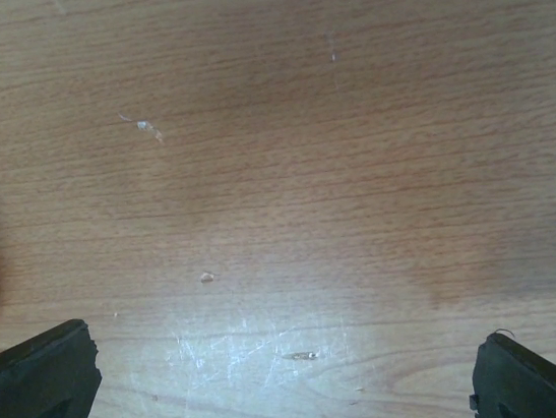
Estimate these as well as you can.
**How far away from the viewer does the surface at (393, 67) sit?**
Approximately 96 millimetres

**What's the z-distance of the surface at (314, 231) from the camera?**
Approximately 111 millimetres

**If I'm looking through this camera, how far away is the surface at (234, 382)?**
Approximately 130 millimetres

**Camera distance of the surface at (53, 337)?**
Approximately 83 millimetres

